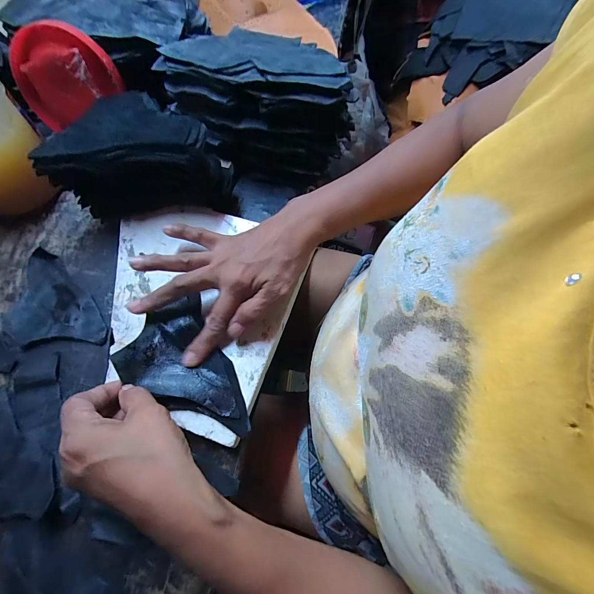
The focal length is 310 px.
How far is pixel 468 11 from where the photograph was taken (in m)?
0.771

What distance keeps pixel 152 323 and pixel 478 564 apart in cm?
28.0

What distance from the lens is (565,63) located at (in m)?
0.148

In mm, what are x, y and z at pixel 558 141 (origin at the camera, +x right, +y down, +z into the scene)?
(107, -63, 133)

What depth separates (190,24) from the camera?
392 mm

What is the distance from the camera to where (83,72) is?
37.4cm

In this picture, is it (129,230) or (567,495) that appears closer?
(567,495)

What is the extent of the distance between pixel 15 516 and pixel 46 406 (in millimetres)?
88

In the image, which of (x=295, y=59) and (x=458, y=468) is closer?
(x=458, y=468)

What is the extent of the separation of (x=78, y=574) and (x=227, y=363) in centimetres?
19.5

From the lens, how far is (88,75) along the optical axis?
376 millimetres

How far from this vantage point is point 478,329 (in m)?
0.146

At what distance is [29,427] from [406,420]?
33.0 cm

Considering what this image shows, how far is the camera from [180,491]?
18.0 centimetres

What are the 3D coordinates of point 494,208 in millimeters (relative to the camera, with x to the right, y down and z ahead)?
(91, -40, 148)

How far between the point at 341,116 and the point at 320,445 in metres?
0.329

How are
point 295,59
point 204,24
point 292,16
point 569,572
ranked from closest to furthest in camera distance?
point 569,572 → point 295,59 → point 204,24 → point 292,16

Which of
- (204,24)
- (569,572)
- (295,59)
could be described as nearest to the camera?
(569,572)

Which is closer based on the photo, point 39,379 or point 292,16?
point 39,379

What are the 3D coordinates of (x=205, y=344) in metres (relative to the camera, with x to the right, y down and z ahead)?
(-0.082, 0.044, 0.276)

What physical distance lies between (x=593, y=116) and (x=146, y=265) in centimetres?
29.9

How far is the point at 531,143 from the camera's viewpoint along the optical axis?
0.140 m

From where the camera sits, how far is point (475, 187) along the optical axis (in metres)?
0.156
